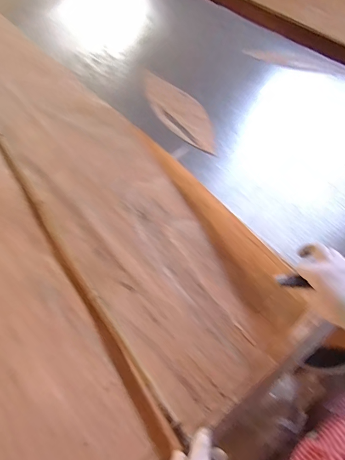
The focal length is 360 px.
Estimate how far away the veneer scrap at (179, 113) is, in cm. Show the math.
Edge pixels: (145, 71), (214, 155)
Real size ≈ 27.4 cm
Size in the image = √((214 − 145)² + (155 − 71)²) = 109 px
Distance from the camera = focal length × real size ÷ size in the image = 360 × 27.4 ÷ 109 = 90.5 cm
